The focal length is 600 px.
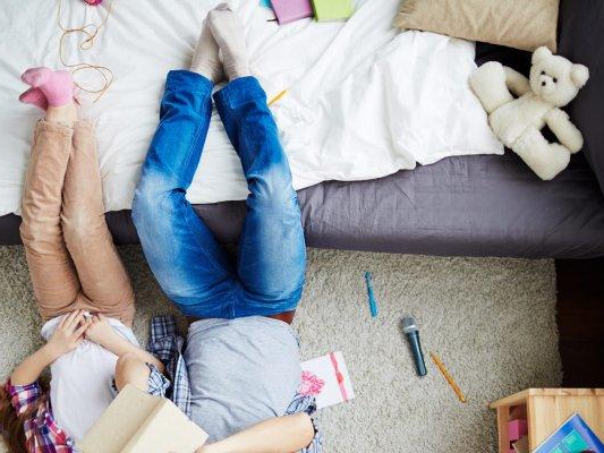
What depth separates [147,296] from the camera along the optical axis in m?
1.75

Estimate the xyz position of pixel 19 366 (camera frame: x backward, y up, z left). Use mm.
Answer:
(-1550, -361, 728)

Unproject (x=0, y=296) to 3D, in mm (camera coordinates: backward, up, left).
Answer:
(-1761, -204, 884)

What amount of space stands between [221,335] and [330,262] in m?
0.46

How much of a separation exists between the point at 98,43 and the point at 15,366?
0.93 m

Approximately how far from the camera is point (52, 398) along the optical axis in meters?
1.46

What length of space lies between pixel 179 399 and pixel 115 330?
1.10ft

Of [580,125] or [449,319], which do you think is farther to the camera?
[449,319]

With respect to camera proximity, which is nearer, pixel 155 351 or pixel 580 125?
pixel 580 125

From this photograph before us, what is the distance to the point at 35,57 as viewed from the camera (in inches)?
60.9

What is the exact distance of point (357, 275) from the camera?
1765 mm

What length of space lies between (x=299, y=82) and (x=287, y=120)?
0.33 ft

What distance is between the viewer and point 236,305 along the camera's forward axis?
1473 millimetres

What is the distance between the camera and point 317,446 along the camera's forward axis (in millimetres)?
1410

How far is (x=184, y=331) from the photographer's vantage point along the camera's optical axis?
1.75 metres

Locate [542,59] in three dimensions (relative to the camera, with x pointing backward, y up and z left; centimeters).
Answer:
(-137, 38, -54)

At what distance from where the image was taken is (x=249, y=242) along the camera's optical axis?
4.60ft

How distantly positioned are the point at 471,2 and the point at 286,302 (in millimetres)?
840

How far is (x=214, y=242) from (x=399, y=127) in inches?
20.6

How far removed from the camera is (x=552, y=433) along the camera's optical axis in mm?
1335
